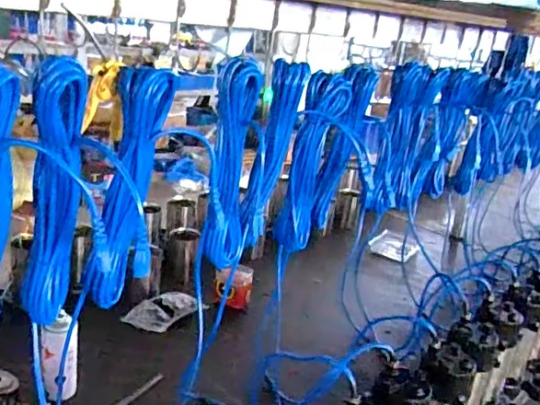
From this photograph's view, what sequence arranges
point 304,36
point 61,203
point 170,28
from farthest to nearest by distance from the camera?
point 304,36
point 170,28
point 61,203

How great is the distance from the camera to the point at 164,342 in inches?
45.92

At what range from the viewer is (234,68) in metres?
0.814

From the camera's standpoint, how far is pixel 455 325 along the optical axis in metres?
1.038

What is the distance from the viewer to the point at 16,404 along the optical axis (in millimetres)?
973

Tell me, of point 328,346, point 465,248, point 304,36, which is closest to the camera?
point 304,36

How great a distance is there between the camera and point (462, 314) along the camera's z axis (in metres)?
1.039

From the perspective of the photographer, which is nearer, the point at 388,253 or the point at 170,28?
the point at 170,28

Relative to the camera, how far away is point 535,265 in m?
1.301

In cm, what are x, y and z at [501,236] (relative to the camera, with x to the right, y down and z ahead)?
(86.3, 12.5, 204.0)

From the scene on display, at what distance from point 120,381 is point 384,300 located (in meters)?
0.812

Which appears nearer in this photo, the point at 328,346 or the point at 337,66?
the point at 337,66

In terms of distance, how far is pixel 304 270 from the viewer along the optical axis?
1.522 metres

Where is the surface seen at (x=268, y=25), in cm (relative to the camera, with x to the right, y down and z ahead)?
(-0.3, -29.1, 89.8)

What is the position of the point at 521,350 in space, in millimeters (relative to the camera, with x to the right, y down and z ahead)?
(527, 310, 1150)

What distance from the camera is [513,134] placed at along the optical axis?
162.4cm

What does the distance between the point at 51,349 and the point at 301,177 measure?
57.6 cm

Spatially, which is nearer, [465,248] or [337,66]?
[337,66]

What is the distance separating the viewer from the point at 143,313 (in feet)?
4.244

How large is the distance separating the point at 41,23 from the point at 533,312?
105.4 centimetres

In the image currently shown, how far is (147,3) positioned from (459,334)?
77.8cm

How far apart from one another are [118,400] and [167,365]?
0.409ft

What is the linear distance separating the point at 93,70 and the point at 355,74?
492mm
